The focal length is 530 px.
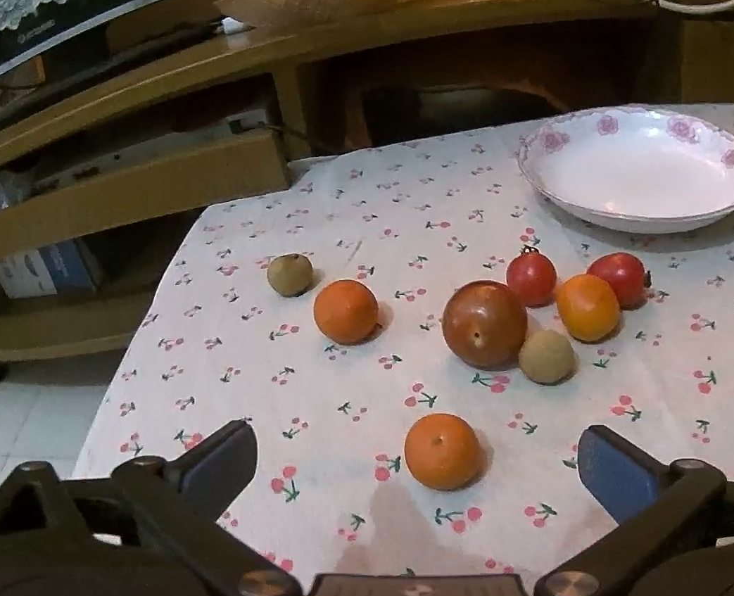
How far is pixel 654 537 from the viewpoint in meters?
0.064

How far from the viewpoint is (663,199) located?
1.062 ft

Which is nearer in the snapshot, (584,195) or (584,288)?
(584,288)

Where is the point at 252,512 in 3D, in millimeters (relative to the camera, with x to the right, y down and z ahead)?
(-52, 94, 214)

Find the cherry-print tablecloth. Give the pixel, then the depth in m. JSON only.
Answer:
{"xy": [342, 410], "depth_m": 0.254}

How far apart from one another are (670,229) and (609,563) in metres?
0.272

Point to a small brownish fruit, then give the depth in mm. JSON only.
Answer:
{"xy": [289, 274], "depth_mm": 329}

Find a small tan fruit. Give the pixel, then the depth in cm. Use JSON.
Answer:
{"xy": [546, 355], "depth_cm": 23.0}

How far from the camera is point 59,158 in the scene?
0.541 metres

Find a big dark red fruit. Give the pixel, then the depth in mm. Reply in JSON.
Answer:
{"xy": [483, 324], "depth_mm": 239}

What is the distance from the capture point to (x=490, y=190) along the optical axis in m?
0.392

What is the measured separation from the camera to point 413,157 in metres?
0.465

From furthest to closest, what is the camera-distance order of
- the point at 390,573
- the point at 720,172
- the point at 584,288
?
the point at 720,172, the point at 584,288, the point at 390,573

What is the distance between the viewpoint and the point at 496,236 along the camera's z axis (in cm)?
34.2

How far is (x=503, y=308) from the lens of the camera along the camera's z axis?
9.45 inches

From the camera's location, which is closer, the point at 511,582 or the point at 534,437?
the point at 511,582

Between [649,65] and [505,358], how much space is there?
471 millimetres

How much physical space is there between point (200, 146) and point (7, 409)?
24.07 inches

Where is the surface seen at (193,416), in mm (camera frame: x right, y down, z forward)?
(-95, 63, 269)

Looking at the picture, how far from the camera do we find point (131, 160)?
509mm

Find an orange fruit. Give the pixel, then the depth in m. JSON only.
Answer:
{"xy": [588, 306], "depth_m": 0.241}

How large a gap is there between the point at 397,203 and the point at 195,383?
0.679 ft
